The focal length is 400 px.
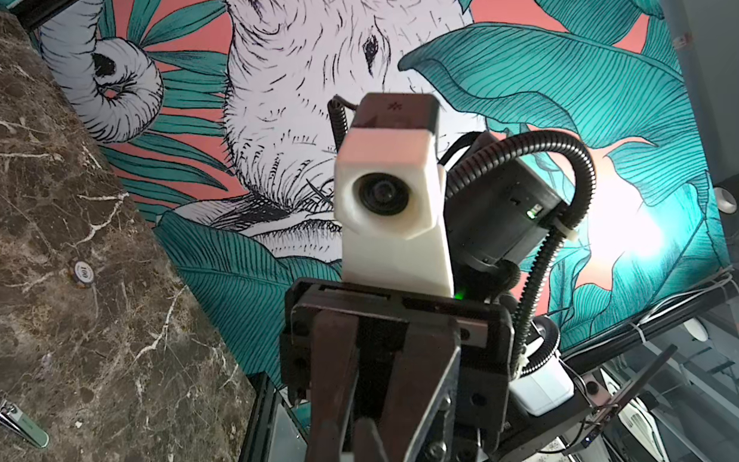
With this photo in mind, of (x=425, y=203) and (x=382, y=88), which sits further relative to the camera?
(x=382, y=88)

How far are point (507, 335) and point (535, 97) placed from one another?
621mm

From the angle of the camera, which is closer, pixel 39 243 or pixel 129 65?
pixel 39 243

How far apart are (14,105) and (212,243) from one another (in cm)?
34.1

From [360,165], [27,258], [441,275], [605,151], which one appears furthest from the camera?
[605,151]

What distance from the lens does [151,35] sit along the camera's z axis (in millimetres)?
627

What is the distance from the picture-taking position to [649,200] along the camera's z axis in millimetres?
758

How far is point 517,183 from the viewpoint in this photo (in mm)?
205

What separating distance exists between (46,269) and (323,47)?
48.2 cm

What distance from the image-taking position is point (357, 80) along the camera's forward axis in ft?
2.17

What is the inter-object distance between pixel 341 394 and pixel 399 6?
2.091 ft

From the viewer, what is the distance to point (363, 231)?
145 mm

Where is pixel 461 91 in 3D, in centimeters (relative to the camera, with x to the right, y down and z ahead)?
(15.2, -22.1, 67.6)

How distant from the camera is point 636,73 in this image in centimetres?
68.8

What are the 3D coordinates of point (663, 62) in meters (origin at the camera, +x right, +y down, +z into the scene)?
(0.485, -0.263, 0.686)

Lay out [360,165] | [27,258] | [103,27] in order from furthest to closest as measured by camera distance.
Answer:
[103,27] → [27,258] → [360,165]

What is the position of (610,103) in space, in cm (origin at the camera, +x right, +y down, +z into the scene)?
(40.7, -20.4, 69.9)

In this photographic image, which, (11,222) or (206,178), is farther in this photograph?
(206,178)

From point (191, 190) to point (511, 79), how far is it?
1.895ft

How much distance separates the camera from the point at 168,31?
62.7 cm

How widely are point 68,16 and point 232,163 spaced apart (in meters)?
0.34

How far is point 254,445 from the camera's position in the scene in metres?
0.64

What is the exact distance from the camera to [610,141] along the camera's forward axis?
0.72 metres
